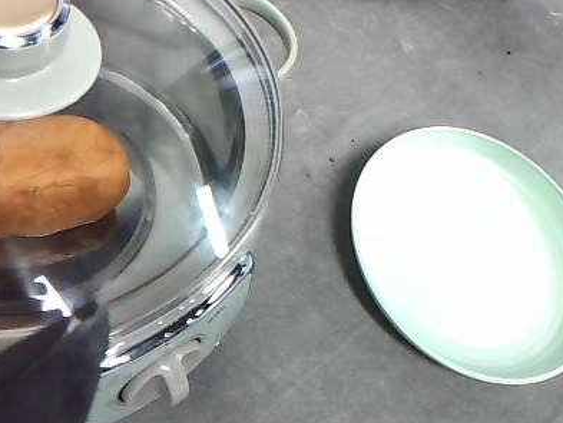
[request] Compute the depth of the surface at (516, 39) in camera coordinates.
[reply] roughly 63.7 cm
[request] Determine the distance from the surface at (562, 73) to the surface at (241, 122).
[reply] roughly 43.1 cm
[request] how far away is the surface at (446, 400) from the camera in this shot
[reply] roughly 43.0 cm
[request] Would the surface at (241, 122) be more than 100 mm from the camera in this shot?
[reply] yes
